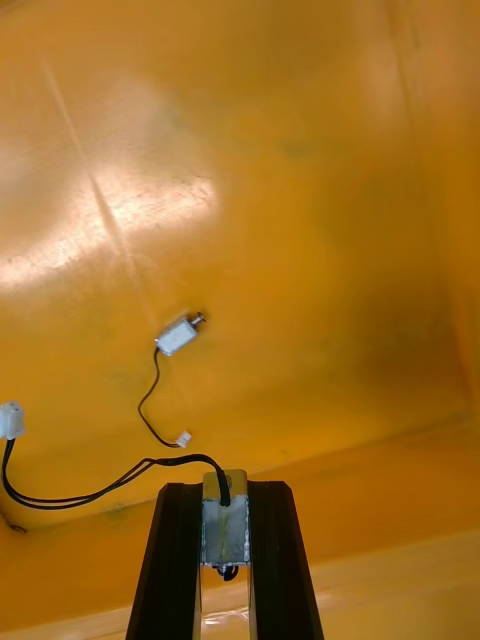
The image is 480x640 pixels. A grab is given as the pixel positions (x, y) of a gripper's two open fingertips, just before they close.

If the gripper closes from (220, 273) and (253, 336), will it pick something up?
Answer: No

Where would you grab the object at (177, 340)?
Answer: [[163, 305], [202, 353]]

